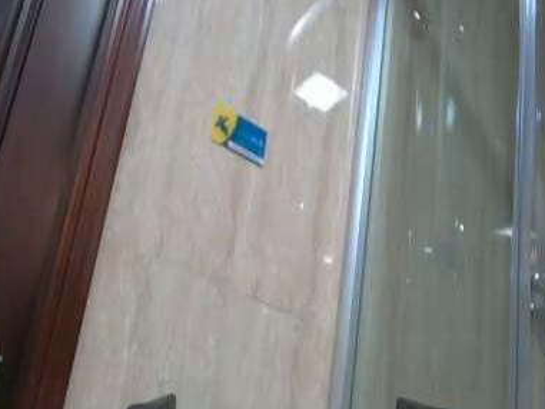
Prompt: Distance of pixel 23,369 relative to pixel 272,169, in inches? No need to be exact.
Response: ~21 inches

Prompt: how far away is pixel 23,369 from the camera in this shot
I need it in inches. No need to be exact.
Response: It's about 28 inches away.

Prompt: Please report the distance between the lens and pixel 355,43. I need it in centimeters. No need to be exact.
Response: 118 centimeters from the camera.

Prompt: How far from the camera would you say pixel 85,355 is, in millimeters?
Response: The depth is 732 millimeters.

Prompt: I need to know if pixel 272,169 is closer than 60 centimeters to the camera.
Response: No

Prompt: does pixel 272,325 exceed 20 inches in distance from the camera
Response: Yes

